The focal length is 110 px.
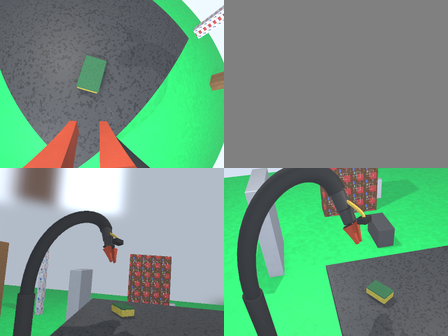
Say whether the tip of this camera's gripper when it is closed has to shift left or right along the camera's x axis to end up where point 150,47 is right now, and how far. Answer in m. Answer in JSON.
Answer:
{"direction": "right", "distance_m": 0.188}

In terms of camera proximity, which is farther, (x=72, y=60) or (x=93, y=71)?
(x=72, y=60)

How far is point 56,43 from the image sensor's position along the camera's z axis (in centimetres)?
31.4

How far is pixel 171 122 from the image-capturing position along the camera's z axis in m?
1.24

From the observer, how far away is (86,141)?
285 mm

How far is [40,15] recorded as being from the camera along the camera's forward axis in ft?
1.03

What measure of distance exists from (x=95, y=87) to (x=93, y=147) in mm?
191

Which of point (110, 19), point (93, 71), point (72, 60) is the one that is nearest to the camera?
point (93, 71)

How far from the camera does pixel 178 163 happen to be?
117.7 centimetres

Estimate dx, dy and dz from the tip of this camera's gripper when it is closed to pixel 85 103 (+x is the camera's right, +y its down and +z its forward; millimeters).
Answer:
(-58, 20, 222)

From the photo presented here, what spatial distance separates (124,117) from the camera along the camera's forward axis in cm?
33.0

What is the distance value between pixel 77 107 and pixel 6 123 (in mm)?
1230

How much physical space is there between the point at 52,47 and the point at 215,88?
293.9 centimetres

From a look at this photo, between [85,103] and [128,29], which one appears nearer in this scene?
[85,103]

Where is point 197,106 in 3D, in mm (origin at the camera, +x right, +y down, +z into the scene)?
(1562, 400, 1456)

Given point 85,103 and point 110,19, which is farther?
point 110,19

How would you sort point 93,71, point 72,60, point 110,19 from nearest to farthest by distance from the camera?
1. point 93,71
2. point 72,60
3. point 110,19

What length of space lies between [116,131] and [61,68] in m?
0.27

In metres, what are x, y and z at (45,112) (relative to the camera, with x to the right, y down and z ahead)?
(-0.201, 0.088, 0.267)

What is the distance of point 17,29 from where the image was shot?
0.911 feet

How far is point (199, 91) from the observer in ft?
5.05

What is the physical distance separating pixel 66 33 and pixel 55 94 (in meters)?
0.23

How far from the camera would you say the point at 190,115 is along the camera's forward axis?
1.36 meters

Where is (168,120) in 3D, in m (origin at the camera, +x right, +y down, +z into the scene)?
(0.772, 0.490, 1.227)

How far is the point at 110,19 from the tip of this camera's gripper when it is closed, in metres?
0.43

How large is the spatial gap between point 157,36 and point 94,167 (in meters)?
1.29
